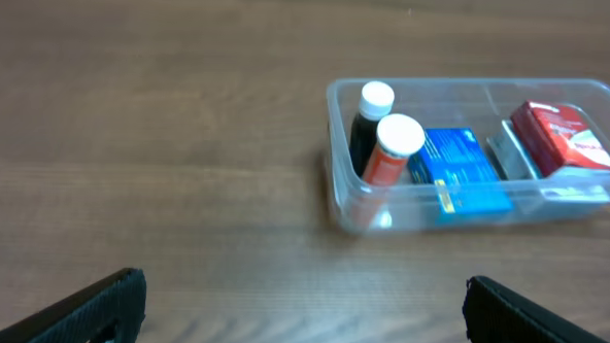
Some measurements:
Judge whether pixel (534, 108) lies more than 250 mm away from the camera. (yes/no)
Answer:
Yes
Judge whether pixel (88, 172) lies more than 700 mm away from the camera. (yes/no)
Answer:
No
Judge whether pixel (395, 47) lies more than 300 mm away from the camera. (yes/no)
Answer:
Yes
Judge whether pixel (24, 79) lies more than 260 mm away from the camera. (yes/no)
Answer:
Yes
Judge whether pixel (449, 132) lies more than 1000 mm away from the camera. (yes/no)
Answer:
No
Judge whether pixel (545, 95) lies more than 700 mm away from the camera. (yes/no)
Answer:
No
